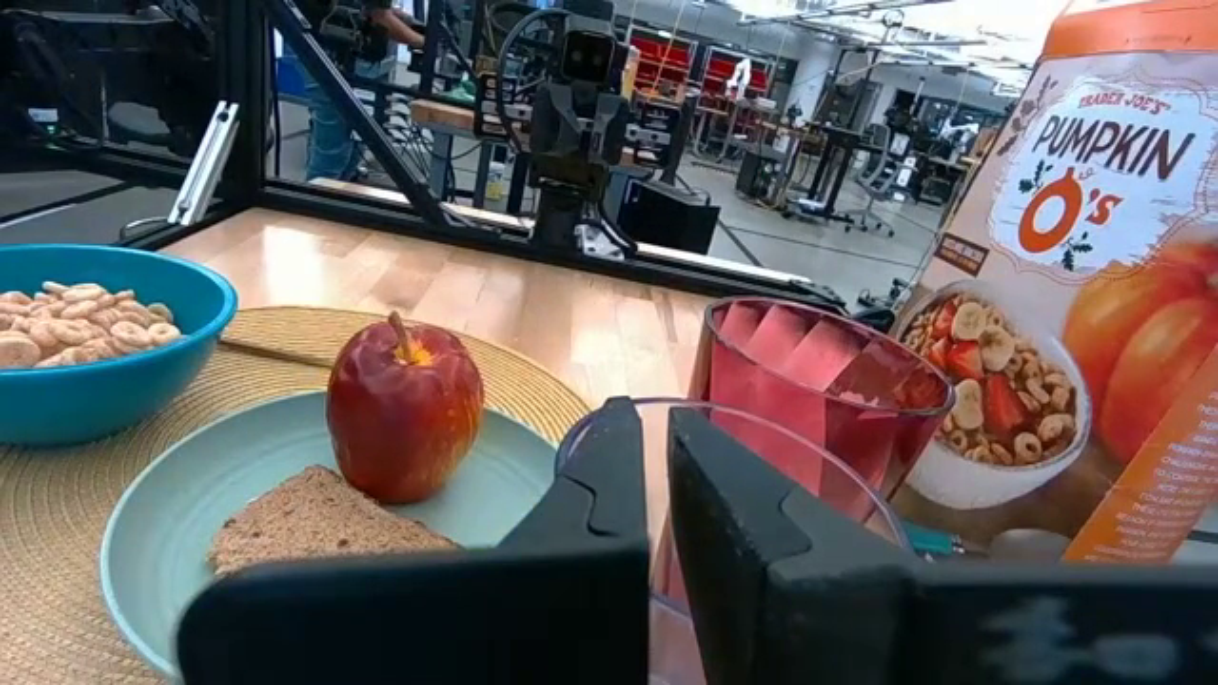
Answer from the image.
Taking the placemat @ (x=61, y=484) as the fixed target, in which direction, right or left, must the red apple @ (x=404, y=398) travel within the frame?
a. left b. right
a

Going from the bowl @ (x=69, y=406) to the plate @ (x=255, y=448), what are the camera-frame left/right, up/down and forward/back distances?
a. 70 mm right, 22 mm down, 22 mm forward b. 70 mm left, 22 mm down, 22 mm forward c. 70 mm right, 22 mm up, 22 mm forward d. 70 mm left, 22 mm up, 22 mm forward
a

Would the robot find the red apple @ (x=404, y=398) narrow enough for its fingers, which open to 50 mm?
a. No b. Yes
a

